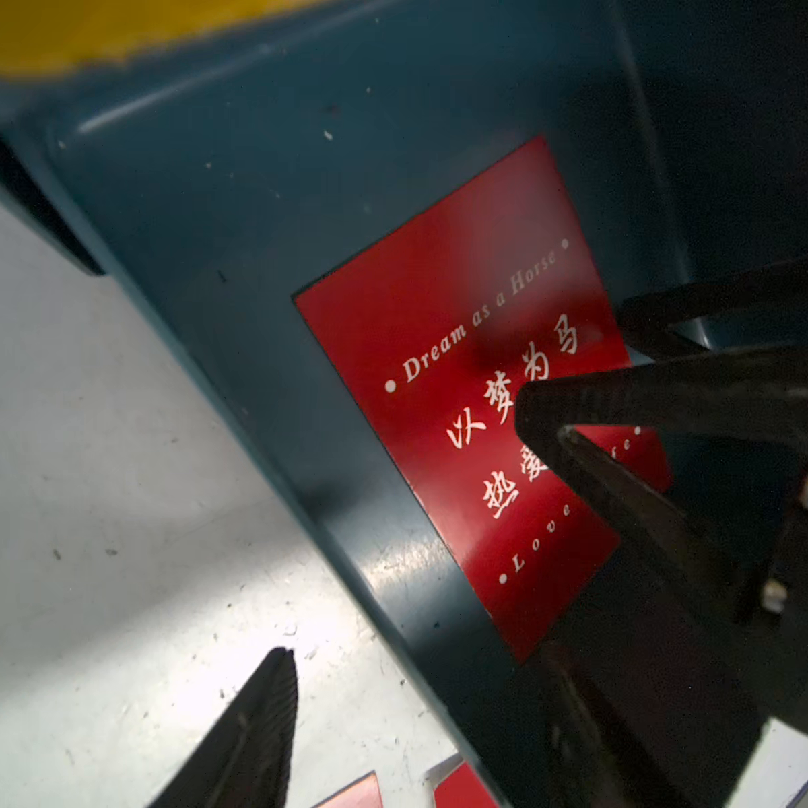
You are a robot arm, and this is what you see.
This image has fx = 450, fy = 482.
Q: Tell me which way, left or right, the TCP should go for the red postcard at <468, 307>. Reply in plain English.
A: Right, that's it.
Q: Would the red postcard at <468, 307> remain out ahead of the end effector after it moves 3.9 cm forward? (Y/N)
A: Y
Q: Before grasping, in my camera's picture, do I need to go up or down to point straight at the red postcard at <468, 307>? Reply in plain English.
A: Nudge it up.
